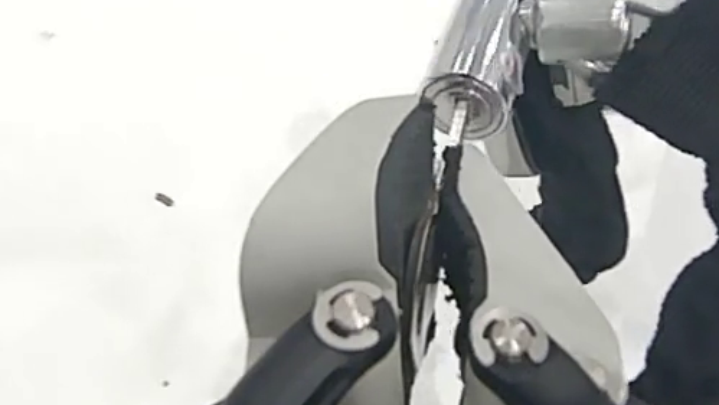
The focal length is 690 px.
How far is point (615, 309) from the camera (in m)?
0.465
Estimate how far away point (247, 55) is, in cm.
46.8
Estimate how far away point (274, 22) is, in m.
0.493
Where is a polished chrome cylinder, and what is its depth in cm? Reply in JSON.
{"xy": [476, 68], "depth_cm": 13.3}
